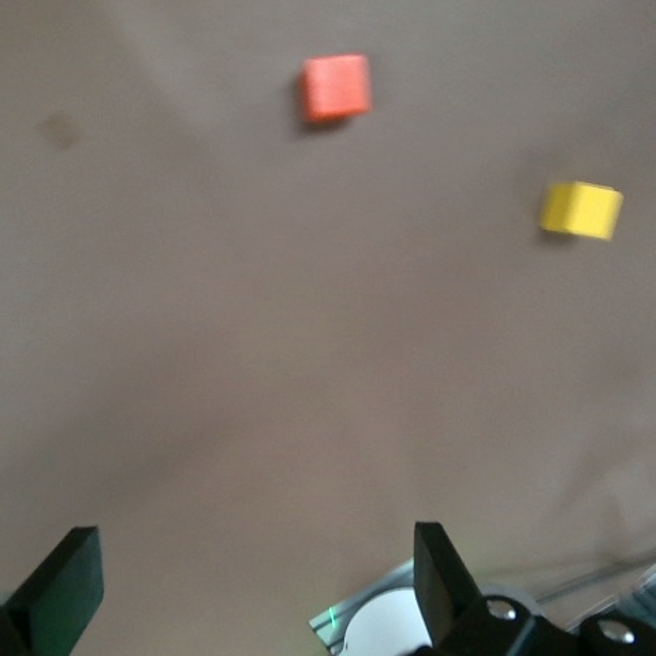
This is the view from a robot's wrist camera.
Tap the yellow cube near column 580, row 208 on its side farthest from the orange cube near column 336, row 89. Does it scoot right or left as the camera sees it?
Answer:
Left.
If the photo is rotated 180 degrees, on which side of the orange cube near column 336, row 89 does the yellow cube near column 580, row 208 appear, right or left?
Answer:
Left.
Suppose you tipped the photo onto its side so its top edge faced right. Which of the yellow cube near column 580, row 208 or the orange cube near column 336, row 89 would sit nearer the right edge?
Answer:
The orange cube.
